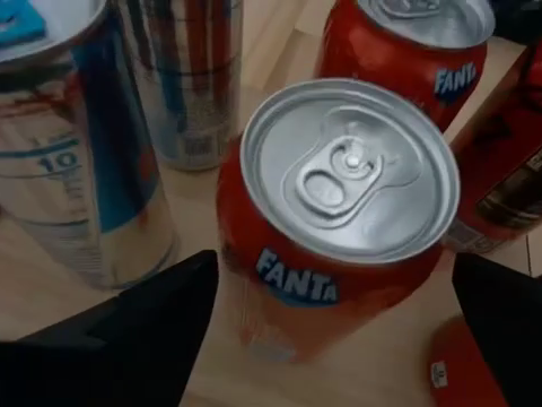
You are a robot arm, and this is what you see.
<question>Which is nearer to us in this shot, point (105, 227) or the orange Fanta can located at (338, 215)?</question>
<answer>The orange Fanta can located at (338, 215) is closest.</answer>
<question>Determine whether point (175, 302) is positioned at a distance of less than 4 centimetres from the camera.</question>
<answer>No</answer>
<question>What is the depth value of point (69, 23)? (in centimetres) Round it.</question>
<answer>Roughly 8 centimetres from the viewpoint.</answer>
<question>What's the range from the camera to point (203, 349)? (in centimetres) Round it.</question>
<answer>18 centimetres or so.</answer>
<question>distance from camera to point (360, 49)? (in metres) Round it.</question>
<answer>0.12 metres, roughly.</answer>
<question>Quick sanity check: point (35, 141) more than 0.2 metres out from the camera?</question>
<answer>No</answer>
